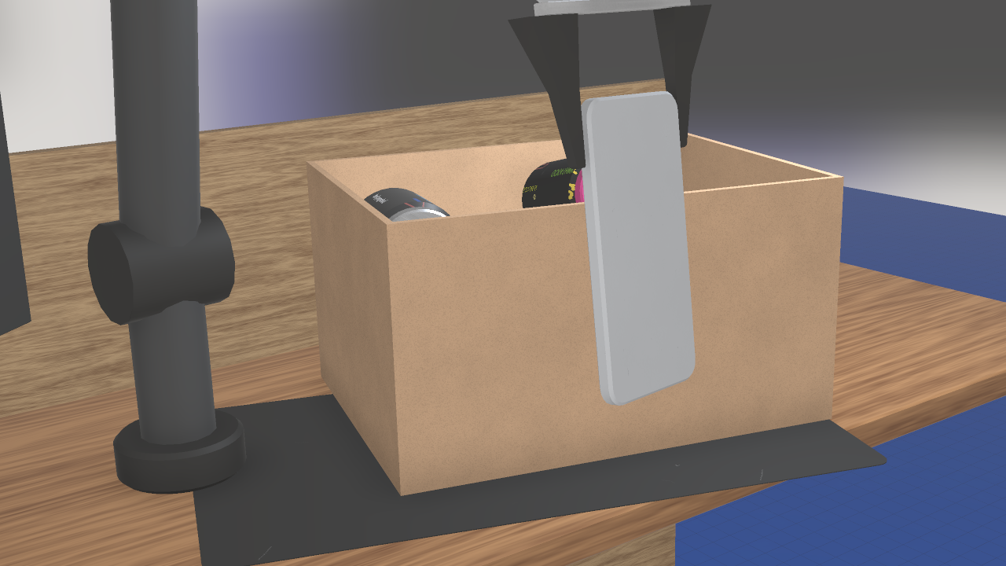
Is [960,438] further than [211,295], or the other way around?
[960,438]

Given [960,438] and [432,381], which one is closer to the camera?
[432,381]

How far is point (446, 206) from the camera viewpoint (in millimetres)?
1235

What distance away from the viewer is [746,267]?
1028mm

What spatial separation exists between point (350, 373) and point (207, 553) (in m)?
0.255

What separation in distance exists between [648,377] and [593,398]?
1.391 ft

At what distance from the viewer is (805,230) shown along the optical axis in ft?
3.410

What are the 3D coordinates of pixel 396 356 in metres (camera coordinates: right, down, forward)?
(-0.081, 0.056, 0.938)

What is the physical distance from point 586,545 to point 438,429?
0.481 ft

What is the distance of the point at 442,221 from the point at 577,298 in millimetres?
133

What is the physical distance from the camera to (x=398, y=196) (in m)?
1.078

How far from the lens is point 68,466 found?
1.043 m

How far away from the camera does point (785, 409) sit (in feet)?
3.539

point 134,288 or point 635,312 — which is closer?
point 635,312

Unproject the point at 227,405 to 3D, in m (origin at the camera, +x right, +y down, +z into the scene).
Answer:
(-0.263, 0.117, 1.172)

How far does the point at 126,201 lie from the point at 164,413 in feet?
0.573

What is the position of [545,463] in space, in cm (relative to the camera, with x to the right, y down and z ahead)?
(3.5, 14.8, 100.8)

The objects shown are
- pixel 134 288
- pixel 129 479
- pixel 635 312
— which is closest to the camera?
pixel 635 312

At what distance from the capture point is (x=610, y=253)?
0.563 metres

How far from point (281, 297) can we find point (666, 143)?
98.4cm

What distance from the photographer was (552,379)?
3.250 feet

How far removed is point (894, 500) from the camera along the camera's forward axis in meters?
2.890

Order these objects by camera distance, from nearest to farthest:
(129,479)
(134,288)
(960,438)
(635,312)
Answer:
(635,312)
(134,288)
(129,479)
(960,438)
